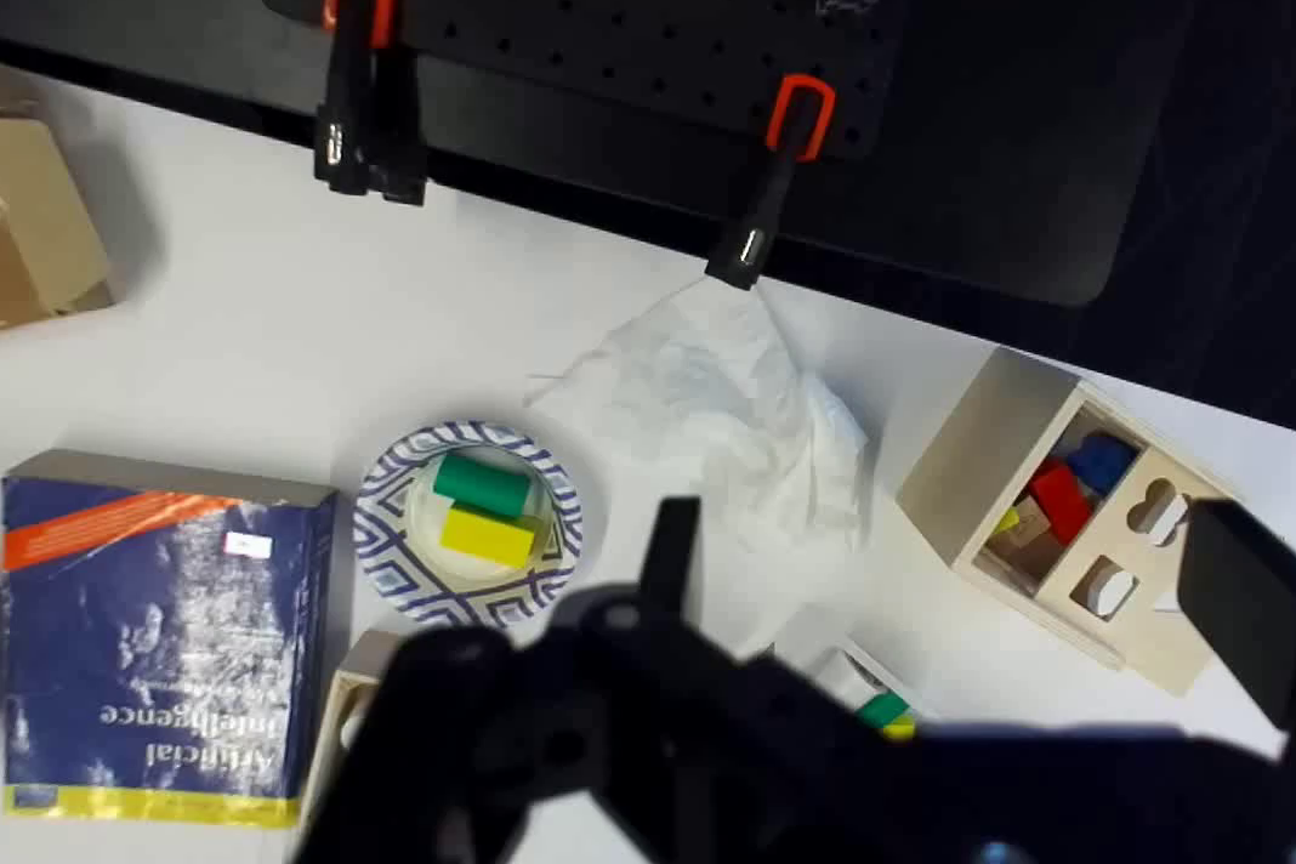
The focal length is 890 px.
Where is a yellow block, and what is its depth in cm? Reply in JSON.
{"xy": [494, 538], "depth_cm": 61.9}
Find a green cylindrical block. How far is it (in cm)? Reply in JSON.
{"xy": [483, 486], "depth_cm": 61.3}
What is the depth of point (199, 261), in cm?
58.1
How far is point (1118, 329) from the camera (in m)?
1.617
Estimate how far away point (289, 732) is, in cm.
61.8
